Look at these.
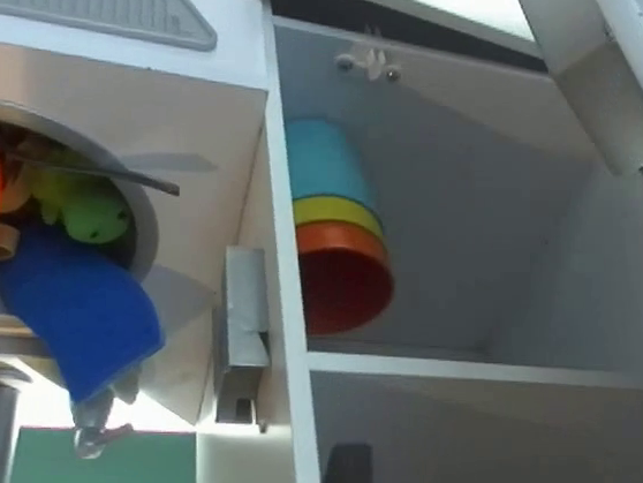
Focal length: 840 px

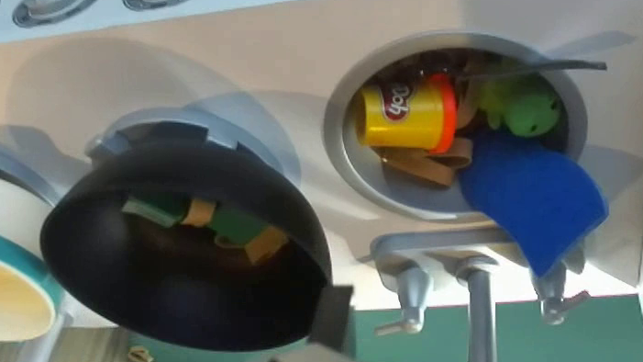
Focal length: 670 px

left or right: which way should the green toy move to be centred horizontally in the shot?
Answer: left
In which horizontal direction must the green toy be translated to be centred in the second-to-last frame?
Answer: right
